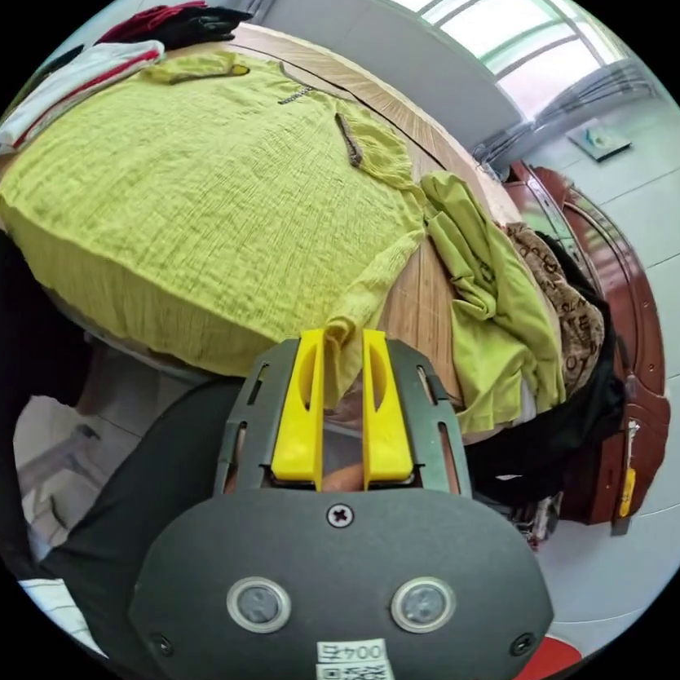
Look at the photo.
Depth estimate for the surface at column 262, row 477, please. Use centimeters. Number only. 5.7
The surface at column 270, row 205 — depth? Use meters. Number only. 0.242
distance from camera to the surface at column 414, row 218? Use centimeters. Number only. 42.2
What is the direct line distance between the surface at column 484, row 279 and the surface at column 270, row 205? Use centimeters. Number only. 45.7
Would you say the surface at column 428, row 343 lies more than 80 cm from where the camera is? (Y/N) N.
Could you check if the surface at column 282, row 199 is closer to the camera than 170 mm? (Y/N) N.
